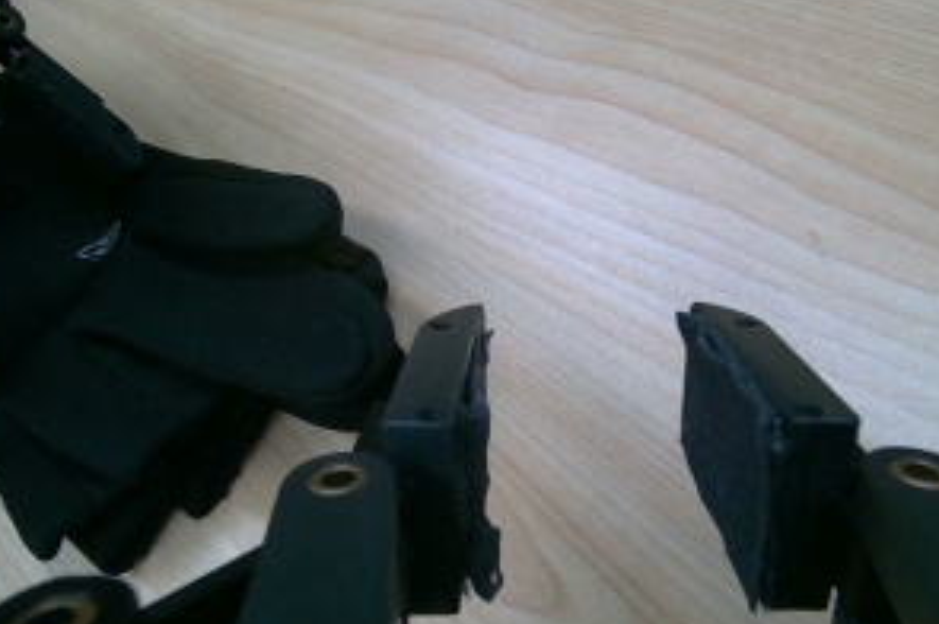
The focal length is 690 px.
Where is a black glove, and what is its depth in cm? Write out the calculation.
Location: (100, 313)
Endpoints: (28, 541), (164, 153)
Size in the image = √((164 − 28)² + (541 − 153)²) = 411 px
Physical size ≈ 10.8 cm
Depth = focal length × physical size / size in the image = 690 × 10.8 / 411 = 18.1 cm
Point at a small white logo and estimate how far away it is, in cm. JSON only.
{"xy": [93, 253], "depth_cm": 18.9}
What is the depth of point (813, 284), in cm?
16.1
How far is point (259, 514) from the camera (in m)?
0.16
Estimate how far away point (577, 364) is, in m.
0.16
